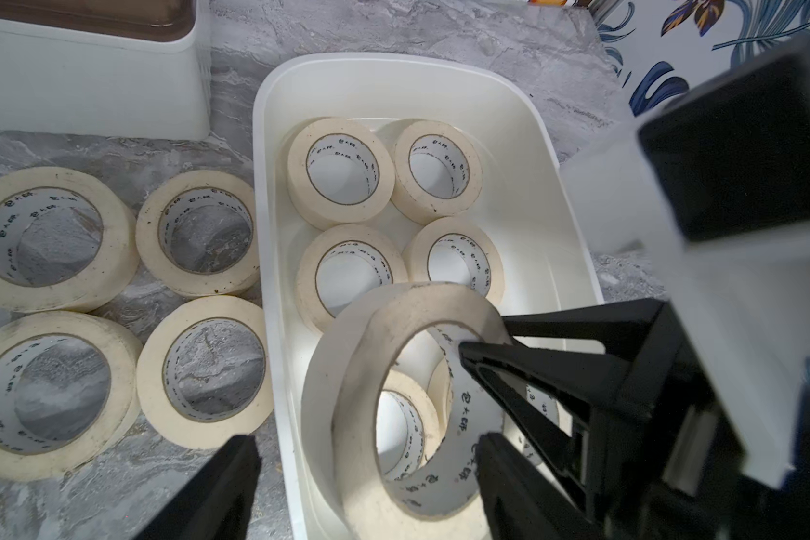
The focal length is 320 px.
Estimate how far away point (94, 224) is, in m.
0.305
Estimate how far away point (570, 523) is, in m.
0.063
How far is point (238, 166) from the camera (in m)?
0.355
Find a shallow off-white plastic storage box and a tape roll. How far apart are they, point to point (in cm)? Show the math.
Shallow off-white plastic storage box: at (122, 79), depth ≈ 25.3 cm
Tape roll: at (0, 211), depth ≈ 26.0 cm
Gap in the image plane ≈ 14.2 cm
Depth gap = 26.0 - 25.3 = 0.7 cm
Total distance = √(gap in the image plane² + depth gap²) = √(14.2² + 0.7²) = 14.2 cm
